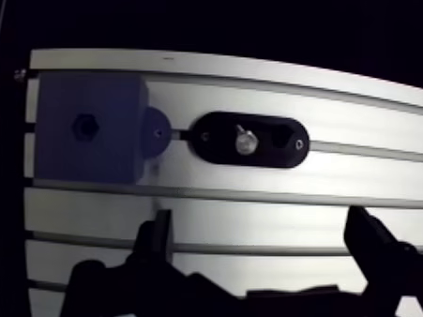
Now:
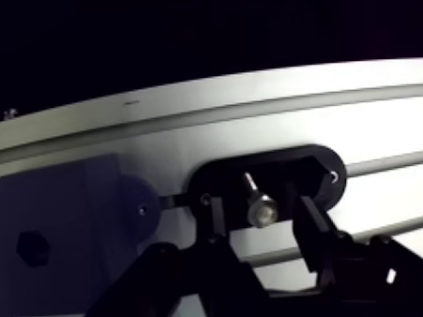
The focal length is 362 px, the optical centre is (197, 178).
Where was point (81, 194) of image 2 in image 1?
[132, 96]
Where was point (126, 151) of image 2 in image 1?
[155, 91]
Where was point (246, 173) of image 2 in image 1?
[237, 125]
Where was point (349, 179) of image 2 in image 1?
[310, 152]
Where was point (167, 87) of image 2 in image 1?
[196, 54]
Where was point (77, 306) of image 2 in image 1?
[105, 180]
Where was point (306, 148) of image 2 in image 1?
[284, 119]
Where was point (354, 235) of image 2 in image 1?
[308, 197]
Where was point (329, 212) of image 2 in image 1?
[289, 171]
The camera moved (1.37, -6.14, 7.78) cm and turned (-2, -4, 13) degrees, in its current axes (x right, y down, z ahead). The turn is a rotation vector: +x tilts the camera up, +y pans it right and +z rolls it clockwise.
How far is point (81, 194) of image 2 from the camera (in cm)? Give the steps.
Match in image 1: (132, 96)
Lens distortion: too large to triangulate
Estimated depth ≈ 16.0 cm
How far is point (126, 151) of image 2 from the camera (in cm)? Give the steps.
Match in image 1: (155, 91)
Lens distortion: small
Without the rotation = (155, 91) rotated by (2, 4, -13) degrees = (160, 87)
Shift in y = 87 − 151 = -64 px
Pixels from centre = 87 − 178 = -91 px
Depth = (focal length × move down − pixels from centre × move ahead) / shift = (362 × (-6.14) − (-91) × 7.78) / (-64) = (-2222.68 − (-707.98)) / (-64) = -1514.7 / (-64) = 23.7 cm
